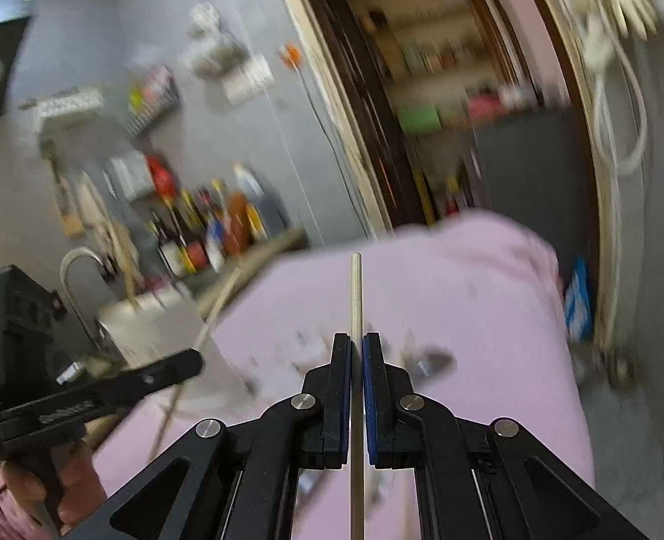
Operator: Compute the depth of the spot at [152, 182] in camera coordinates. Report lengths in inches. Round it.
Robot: About 38 in
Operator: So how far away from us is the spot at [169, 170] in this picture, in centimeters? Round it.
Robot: About 105 cm
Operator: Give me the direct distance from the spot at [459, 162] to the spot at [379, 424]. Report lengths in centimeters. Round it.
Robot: About 211 cm
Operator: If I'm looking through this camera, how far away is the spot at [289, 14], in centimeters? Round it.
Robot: About 65 cm
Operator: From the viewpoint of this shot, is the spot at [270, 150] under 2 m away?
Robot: Yep
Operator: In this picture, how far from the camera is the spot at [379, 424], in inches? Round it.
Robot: About 3 in
